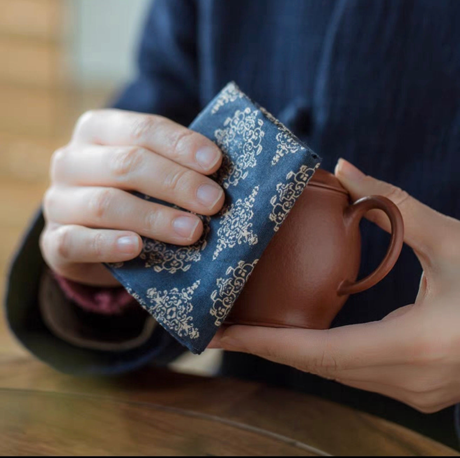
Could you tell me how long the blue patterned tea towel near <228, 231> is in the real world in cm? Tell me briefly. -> Tip to tip, the blue patterned tea towel near <228, 231> measures about 11.4 cm.
